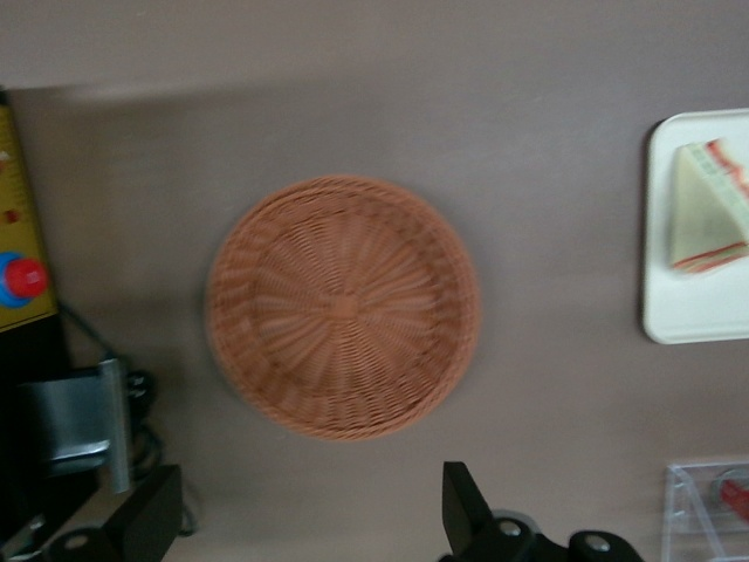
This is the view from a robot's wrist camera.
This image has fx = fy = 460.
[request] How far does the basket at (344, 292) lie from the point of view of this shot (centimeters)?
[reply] 52.6
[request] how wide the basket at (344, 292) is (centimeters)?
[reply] 29.0
